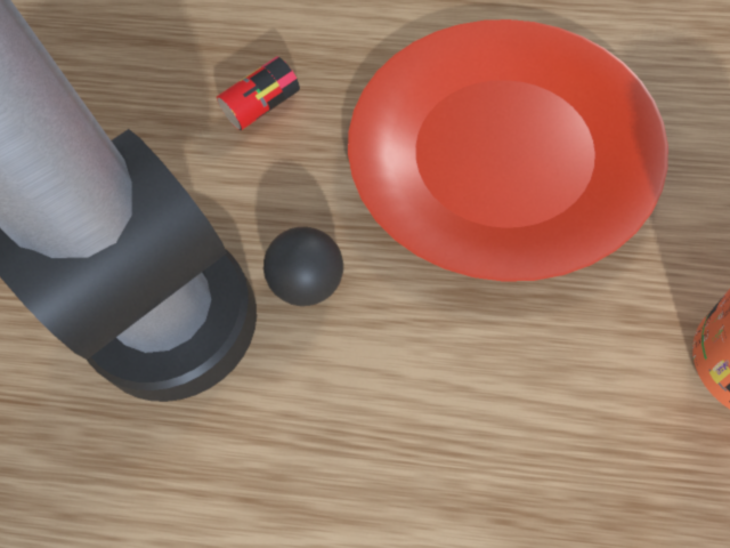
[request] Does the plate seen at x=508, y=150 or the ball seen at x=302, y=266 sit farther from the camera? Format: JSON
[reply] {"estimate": "plate"}
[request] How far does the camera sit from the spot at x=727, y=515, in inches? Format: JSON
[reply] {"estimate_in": 17.4}
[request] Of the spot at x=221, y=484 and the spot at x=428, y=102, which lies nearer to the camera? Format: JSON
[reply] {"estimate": "spot at x=221, y=484"}
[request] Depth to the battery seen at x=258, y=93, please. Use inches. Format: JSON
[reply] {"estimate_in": 23.1}
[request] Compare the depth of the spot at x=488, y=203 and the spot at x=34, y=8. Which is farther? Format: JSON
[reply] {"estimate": "spot at x=34, y=8"}
